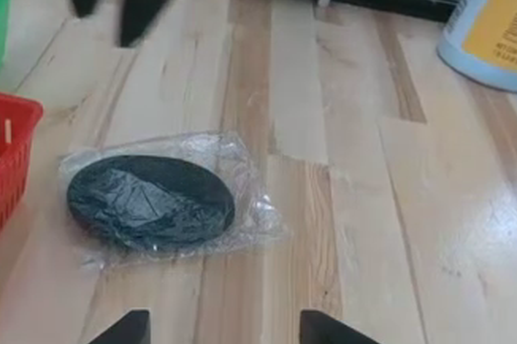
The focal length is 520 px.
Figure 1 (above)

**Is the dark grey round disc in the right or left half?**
left

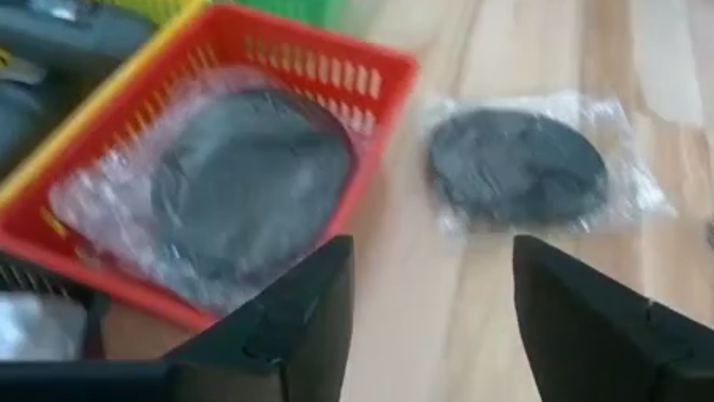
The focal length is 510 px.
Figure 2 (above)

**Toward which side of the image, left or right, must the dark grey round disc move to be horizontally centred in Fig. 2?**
left

